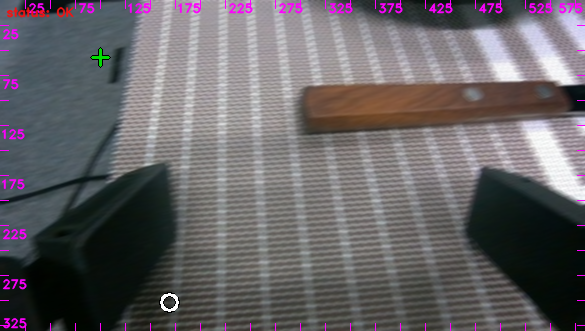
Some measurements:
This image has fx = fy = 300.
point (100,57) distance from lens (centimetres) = 91.8
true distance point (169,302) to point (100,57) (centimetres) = 107.1
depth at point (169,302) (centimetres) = 8.6
